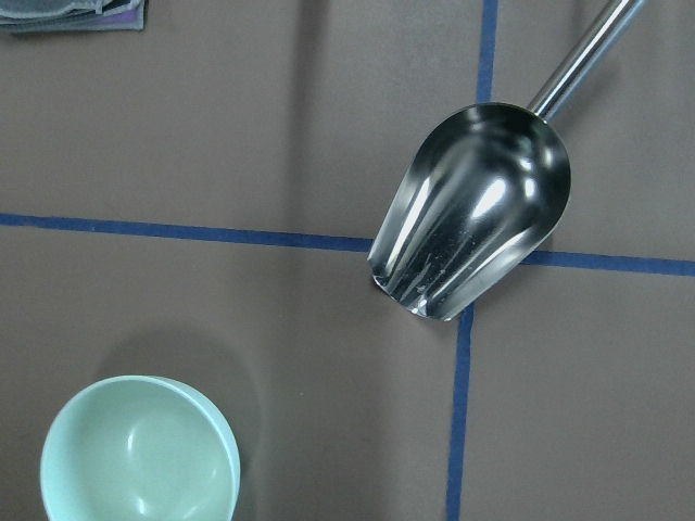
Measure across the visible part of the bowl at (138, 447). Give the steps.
Real size ≈ 13.6 cm
Opposite edges: (43, 448), (237, 448)
Size in the image = 237 - 43 = 194 px
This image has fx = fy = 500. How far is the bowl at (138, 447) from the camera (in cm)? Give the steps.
Distance from the camera = focal length * real size / size in the image = 500 * 13.6 / 194 = 35.1 cm
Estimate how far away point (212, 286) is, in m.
0.380
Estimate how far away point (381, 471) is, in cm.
35.8
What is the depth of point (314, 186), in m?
0.369
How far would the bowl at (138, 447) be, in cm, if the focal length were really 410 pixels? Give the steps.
Distance from the camera = focal length * real size / size in the image = 410 * 13.6 / 194 = 28.7 cm
